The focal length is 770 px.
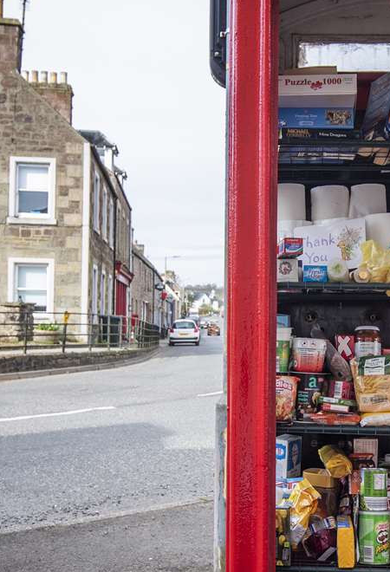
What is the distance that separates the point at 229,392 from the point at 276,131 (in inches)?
27.7

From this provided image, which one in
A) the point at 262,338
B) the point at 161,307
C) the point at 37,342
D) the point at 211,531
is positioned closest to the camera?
the point at 262,338

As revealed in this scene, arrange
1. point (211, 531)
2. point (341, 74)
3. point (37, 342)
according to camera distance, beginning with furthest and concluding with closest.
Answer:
1. point (37, 342)
2. point (211, 531)
3. point (341, 74)

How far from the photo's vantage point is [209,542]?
6009 mm

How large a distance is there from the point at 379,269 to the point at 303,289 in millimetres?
264

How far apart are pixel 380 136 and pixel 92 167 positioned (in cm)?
2306

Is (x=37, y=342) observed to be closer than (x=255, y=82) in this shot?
No

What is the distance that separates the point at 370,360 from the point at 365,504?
1.61 ft

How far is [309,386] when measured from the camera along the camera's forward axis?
265 cm

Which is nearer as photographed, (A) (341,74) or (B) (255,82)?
(B) (255,82)

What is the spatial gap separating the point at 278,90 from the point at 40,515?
542 cm

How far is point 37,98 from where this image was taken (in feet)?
82.5

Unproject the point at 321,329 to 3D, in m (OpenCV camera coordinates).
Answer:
(0.50, 0.17, 3.00)

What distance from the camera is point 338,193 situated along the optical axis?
283cm

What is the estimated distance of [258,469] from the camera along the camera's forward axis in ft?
6.44

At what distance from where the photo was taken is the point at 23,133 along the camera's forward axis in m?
24.9

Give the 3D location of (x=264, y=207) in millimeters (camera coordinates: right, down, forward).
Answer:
(185, -201, 2006)

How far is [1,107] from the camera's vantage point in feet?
81.5

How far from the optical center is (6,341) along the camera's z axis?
2395 centimetres

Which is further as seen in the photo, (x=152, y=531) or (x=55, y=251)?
(x=55, y=251)

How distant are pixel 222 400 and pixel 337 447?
115 cm

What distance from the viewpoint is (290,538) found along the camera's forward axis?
2421 mm

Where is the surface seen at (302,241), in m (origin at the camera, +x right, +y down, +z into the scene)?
(0.38, -0.15, 2.65)
